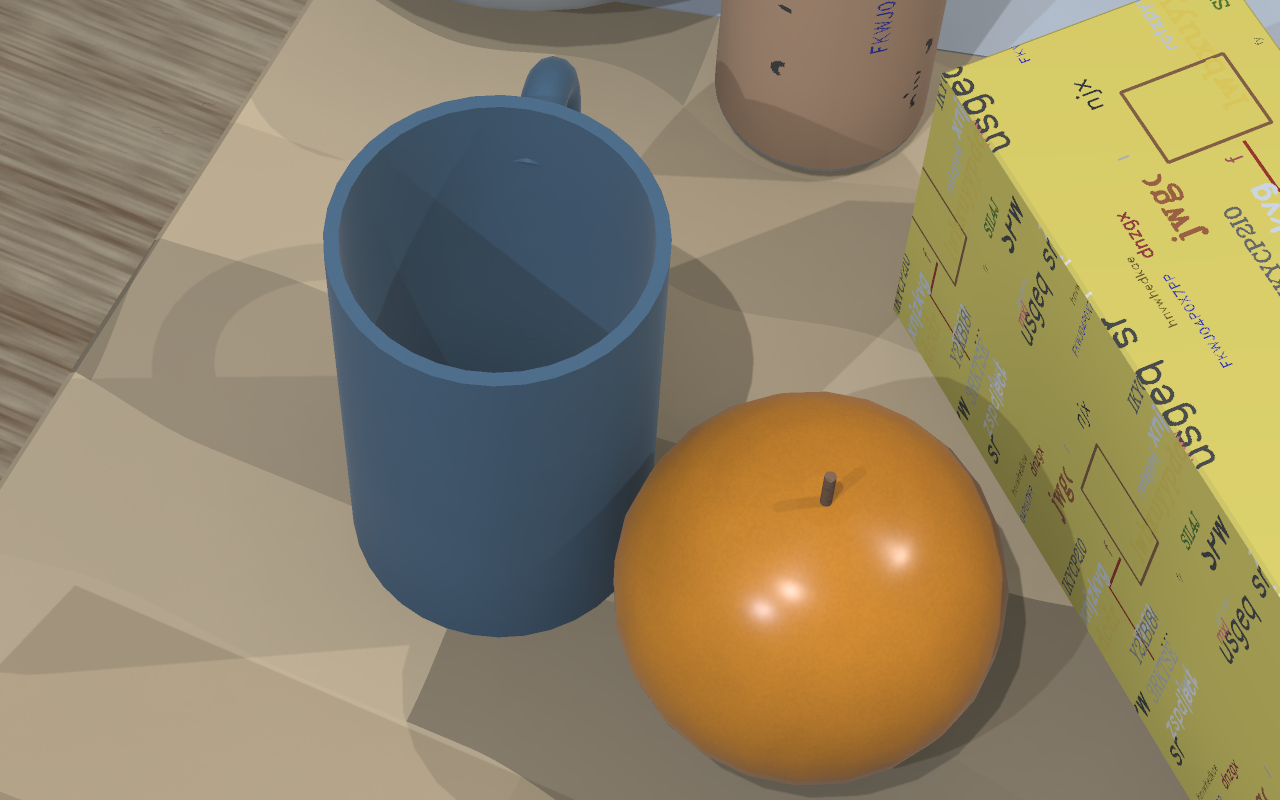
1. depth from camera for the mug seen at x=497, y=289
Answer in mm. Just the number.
639
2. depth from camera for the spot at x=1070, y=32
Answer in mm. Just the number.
613
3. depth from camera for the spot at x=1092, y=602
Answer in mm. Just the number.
638
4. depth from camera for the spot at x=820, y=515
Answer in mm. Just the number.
574
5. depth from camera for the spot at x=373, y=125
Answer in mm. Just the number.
712
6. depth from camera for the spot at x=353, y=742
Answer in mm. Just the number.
628
